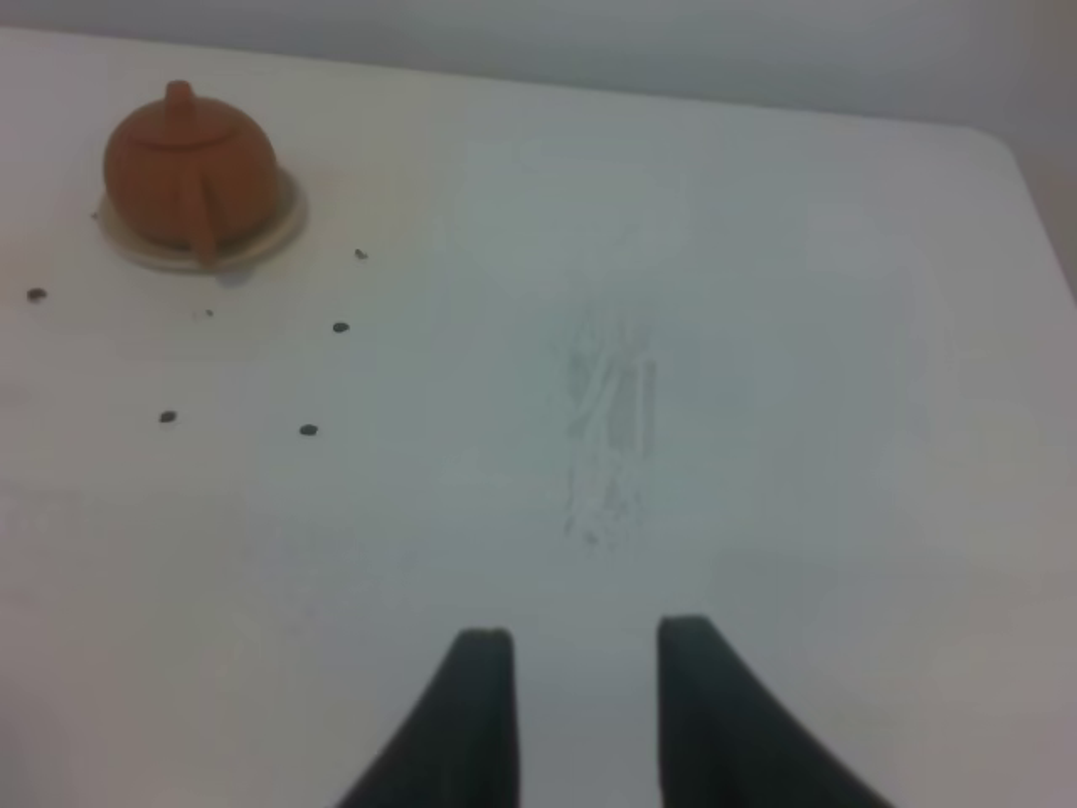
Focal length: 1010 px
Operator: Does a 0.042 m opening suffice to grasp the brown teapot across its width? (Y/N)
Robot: N
